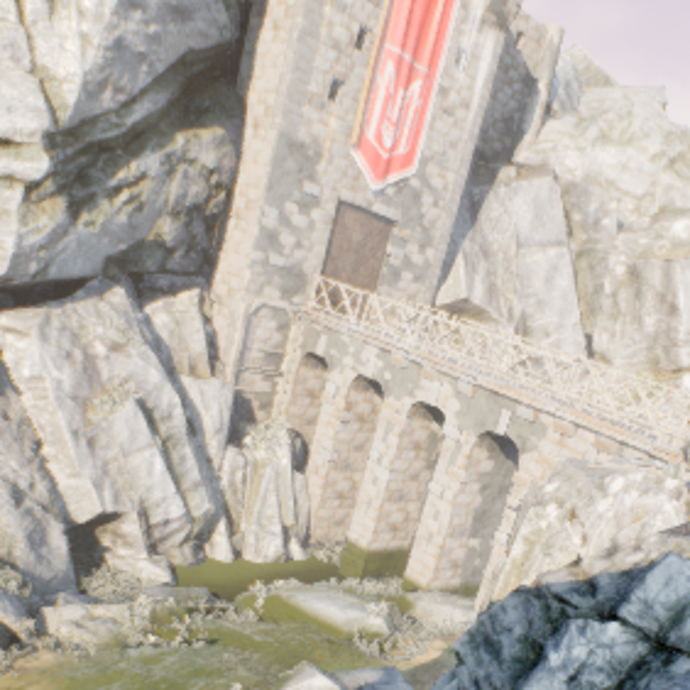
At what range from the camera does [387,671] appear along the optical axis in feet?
58.6

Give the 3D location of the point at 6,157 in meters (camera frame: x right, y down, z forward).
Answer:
(-8.45, -4.41, 22.73)

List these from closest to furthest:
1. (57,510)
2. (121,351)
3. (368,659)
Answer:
(368,659)
(57,510)
(121,351)

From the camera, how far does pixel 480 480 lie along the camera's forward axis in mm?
23921

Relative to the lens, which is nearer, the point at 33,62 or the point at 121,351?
the point at 33,62

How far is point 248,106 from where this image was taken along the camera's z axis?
97.1 ft

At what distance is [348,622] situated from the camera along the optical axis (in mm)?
19861

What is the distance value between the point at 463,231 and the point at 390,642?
21.3 m

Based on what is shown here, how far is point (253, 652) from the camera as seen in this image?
60.8 ft

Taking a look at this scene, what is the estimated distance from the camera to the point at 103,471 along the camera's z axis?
931 inches

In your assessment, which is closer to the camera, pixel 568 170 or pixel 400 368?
pixel 400 368

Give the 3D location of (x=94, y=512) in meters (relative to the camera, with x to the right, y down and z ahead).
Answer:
(-7.11, 4.96, 23.00)

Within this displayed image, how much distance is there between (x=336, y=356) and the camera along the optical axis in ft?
93.2

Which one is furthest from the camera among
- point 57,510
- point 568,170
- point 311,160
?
point 568,170

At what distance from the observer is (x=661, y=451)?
18.4m

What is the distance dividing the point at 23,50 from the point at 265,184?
7.95 m

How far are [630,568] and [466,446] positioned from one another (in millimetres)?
14893

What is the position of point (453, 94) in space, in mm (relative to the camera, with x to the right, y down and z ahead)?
(4396, -9197, 32423)

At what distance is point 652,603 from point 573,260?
3181 centimetres

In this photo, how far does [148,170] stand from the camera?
86.2ft

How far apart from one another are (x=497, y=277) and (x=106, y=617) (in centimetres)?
2365

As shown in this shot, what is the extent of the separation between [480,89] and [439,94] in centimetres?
222

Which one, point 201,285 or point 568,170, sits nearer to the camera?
point 201,285
